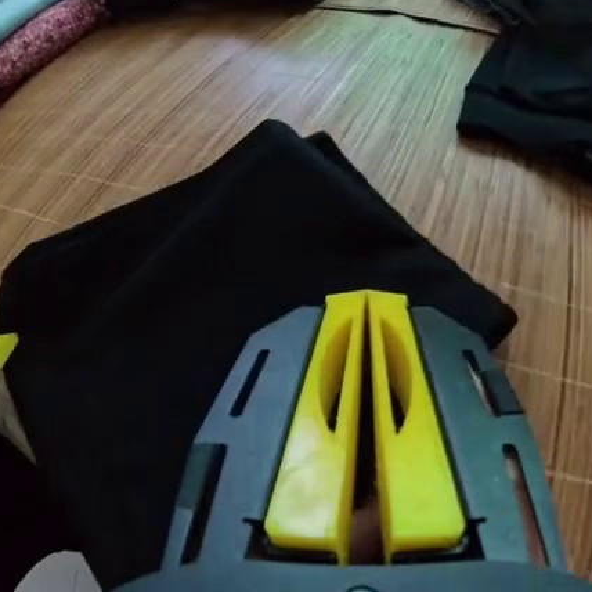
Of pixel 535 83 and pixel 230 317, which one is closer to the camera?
pixel 230 317

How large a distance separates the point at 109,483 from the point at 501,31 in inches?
26.73

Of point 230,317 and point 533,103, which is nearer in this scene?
point 230,317

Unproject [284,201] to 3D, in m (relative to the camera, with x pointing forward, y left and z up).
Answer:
(0.275, 0.010, 0.068)

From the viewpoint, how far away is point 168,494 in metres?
0.20

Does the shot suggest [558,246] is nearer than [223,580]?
No

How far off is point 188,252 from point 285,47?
14.74 inches

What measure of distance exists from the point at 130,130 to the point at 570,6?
618 mm

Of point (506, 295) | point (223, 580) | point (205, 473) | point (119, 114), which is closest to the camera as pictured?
point (223, 580)

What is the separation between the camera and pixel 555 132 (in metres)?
0.29

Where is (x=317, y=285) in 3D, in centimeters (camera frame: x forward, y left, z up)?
(24.5, -1.3, 0.7)

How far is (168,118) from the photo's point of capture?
421 mm

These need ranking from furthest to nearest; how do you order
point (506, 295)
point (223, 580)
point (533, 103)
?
point (533, 103), point (506, 295), point (223, 580)

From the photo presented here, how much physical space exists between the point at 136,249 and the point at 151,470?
0.16 m

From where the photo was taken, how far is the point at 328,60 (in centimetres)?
44.2

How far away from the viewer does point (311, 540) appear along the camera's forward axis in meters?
0.06

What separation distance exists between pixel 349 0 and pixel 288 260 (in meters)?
0.57

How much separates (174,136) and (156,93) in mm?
125

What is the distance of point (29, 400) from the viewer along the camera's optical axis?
23.8cm

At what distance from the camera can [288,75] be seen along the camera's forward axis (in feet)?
1.42

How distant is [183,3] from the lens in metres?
0.62

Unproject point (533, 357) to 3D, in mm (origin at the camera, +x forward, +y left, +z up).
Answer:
(217, -153, -40)

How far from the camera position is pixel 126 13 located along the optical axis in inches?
26.26
